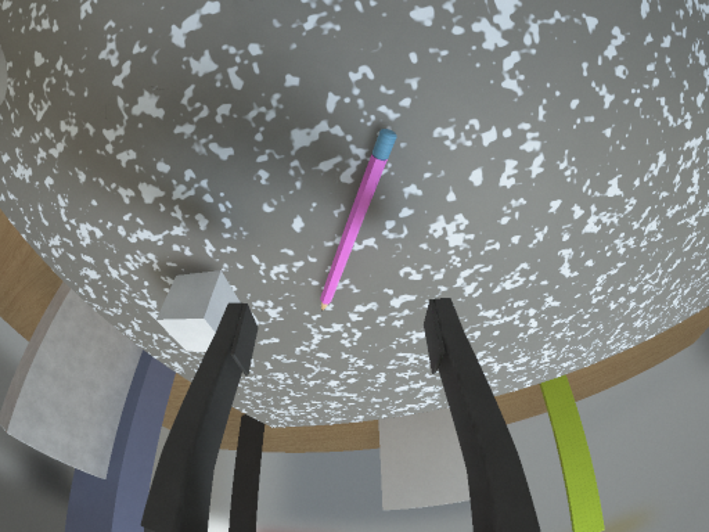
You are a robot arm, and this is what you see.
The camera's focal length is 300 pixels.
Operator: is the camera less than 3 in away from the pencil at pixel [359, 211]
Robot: No
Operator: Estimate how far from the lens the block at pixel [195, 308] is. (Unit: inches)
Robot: 6.9 in or so.
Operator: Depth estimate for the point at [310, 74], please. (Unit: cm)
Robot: About 11.3 cm from the camera.
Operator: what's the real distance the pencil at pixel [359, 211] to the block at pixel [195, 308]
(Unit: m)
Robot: Straight line: 0.120 m.
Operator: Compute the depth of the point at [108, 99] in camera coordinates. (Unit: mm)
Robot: It's roughly 106 mm from the lens.
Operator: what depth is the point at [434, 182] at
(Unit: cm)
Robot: The camera is 15.4 cm from the point at [434, 182].
